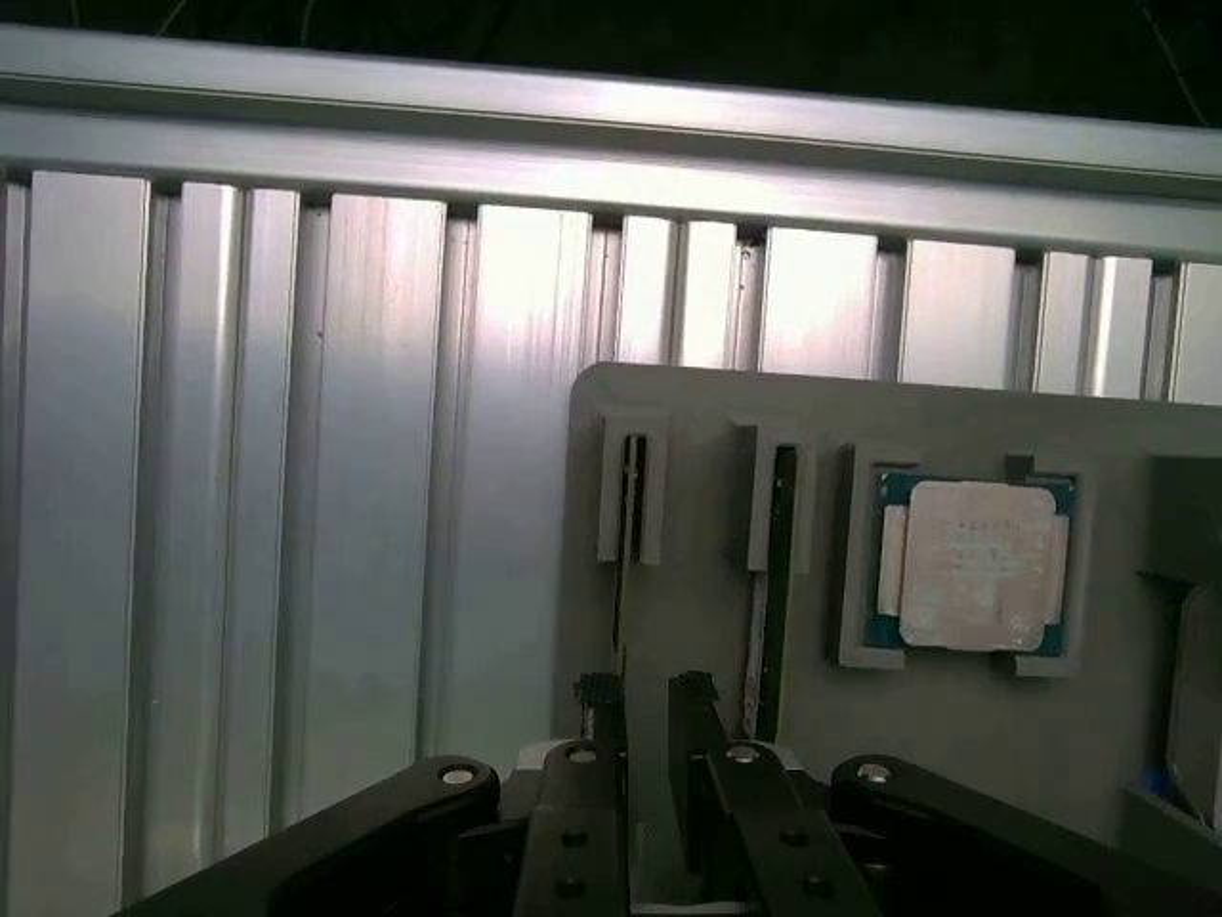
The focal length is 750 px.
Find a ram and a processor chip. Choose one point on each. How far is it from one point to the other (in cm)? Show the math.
Ram: pixel (621, 575), depth: about 18.6 cm
Processor chip: pixel (972, 564), depth: about 19.1 cm
Offset in the image plane: about 9.0 cm
Depth offset = 19.1 - 18.6 = 0.5 cm
Total distance = sqrt(offset in the image plane^2 + depth offset^2) = sqrt(9.0^2 + 0.5^2) = 9.0 cm
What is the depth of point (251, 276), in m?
0.205
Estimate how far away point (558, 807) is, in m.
0.092
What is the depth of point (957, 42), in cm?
101.6
